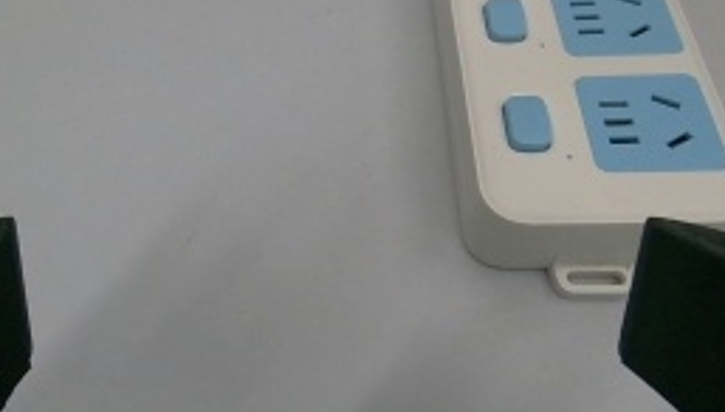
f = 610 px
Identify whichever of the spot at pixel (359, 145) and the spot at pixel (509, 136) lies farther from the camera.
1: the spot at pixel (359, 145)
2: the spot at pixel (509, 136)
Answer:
1
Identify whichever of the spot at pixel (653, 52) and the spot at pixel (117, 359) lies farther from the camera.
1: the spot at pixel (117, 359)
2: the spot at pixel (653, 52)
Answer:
2
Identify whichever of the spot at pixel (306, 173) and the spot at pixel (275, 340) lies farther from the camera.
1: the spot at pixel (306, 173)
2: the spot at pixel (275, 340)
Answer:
1
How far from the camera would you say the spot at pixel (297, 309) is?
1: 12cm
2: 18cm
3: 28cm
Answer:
2
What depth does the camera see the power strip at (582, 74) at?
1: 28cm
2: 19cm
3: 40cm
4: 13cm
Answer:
2
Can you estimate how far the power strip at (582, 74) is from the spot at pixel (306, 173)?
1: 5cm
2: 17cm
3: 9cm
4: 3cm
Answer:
3
